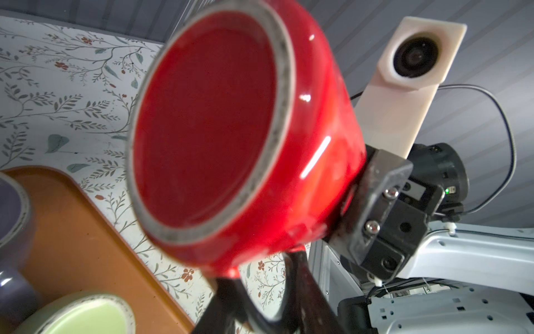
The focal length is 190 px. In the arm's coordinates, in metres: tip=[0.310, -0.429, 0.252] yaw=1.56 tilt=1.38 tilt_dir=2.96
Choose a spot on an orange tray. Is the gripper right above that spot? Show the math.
Orange tray: at (82, 256)
Spot straight below the gripper: (265, 275)
Error right in the picture ≈ -0.076 m
Error up in the picture ≈ 0.062 m
Picture right, in the arm's axes = (cos(yaw), sin(yaw)) = (cos(1.56), sin(1.56)) = (0.011, 1.000)
Picture up, in the arm's axes = (-sin(yaw), cos(yaw)) = (-1.000, 0.011)
Move = error right × picture right + error up × picture up = -0.076 × (0.011, 1.000) + 0.062 × (-1.000, 0.011) = (-0.063, -0.075) m
Target = tip + move = (0.310, -0.429) + (-0.063, -0.075) = (0.247, -0.504) m
Distance to move = √((-0.063)² + (-0.075)²) = 0.098 m
Lined up (within 0.02 m)? 0.098 ≥ 0.02, so no
